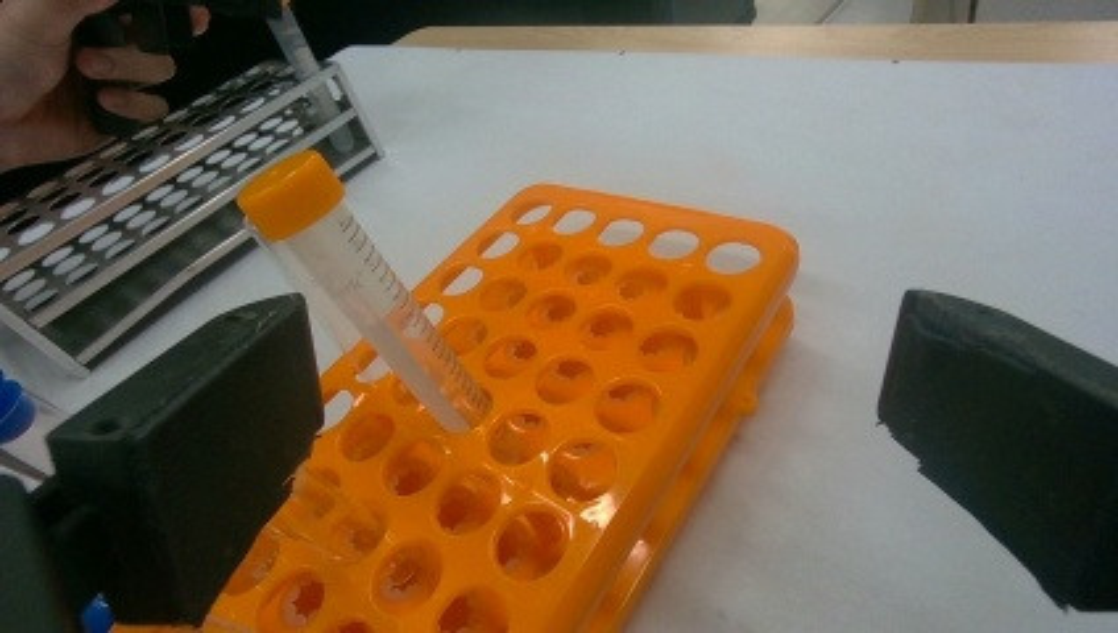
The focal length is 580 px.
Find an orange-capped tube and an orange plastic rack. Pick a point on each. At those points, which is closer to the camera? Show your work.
Orange-capped tube: at (309, 230), depth ≈ 12.5 cm
Orange plastic rack: at (607, 304), depth ≈ 19.0 cm
Comparison: 12.5 < 19.0
Closer: orange-capped tube
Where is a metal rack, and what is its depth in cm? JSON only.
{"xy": [130, 225], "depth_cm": 34.5}
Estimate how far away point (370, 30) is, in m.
1.030
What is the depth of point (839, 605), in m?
0.153
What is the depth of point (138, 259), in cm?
33.2
